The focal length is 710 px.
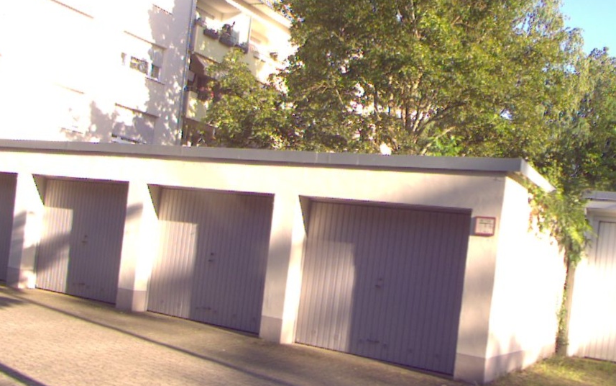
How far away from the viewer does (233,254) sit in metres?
10.3

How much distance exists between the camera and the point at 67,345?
25.8ft

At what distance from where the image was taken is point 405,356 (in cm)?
861

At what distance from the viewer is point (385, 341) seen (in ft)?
28.8

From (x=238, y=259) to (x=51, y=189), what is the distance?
444cm

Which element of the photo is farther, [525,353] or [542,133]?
[542,133]

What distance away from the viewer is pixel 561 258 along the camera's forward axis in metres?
10.4

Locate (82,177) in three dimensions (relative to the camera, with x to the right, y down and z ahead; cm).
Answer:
(-367, -21, 1200)

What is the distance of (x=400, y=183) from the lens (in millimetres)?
8619

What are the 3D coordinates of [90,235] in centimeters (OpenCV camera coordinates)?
(-362, 71, 1215)

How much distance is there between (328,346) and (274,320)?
0.80 meters

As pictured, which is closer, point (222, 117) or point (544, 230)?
point (544, 230)

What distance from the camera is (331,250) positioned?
941 cm

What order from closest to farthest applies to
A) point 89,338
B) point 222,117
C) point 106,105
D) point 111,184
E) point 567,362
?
point 89,338
point 567,362
point 111,184
point 222,117
point 106,105

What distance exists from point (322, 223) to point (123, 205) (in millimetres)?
3874

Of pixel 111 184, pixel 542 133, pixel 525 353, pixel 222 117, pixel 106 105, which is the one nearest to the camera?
pixel 525 353

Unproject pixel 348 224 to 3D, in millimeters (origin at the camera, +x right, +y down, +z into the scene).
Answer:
(538, 404, 9329)

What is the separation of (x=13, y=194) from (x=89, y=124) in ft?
47.0

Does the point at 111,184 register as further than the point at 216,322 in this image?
Yes

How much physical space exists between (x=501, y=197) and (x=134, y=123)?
23.6 metres

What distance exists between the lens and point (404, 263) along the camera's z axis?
8782mm

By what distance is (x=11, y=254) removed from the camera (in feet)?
42.0

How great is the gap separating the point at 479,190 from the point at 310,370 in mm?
2752
